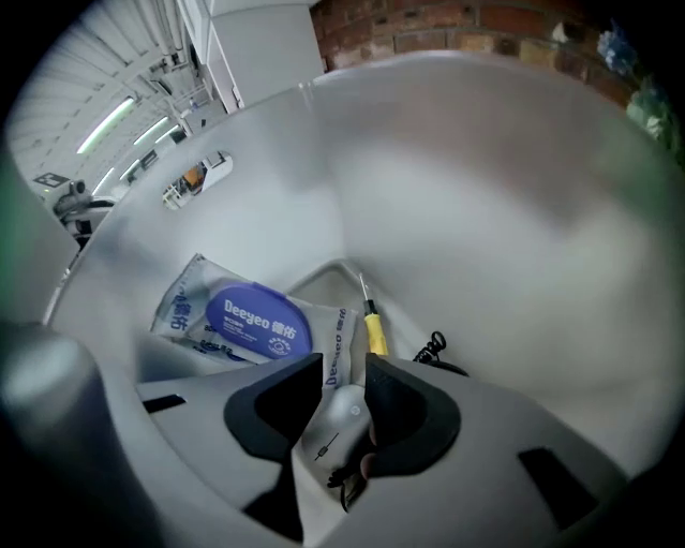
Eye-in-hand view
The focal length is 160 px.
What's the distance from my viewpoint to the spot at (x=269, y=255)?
21.2 cm
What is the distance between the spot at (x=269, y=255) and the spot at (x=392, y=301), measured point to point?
18.0 cm
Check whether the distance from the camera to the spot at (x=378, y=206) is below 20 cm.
yes
